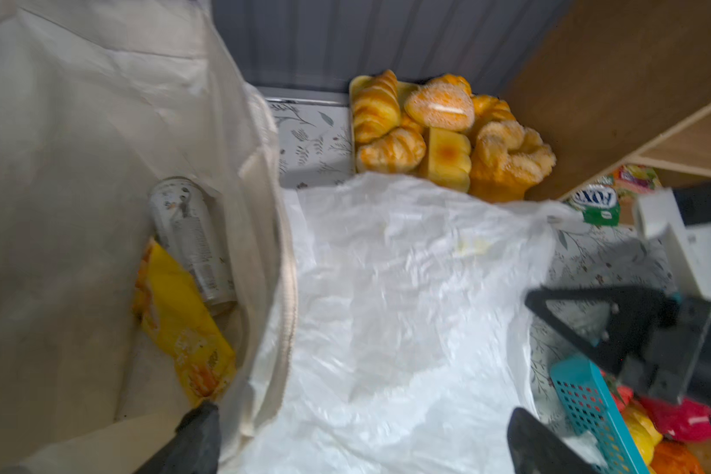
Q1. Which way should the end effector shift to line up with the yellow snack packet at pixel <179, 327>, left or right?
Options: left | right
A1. left

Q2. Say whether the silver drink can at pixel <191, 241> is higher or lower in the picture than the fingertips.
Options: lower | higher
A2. higher

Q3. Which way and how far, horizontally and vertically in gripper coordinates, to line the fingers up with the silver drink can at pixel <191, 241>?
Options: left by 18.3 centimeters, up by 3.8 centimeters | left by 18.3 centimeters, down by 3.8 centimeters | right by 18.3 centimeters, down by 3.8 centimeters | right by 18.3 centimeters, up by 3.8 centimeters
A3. left by 18.3 centimeters, down by 3.8 centimeters

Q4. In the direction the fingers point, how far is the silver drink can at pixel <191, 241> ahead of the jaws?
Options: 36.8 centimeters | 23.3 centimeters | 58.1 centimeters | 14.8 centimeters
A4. 23.3 centimeters

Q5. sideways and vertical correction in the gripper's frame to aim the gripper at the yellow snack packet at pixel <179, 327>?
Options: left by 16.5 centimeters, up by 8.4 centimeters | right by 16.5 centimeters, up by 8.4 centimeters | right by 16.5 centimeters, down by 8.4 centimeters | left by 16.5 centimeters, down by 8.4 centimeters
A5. left by 16.5 centimeters, down by 8.4 centimeters

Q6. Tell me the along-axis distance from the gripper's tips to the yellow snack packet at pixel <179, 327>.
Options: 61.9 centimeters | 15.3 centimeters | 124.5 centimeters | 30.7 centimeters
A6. 15.3 centimeters

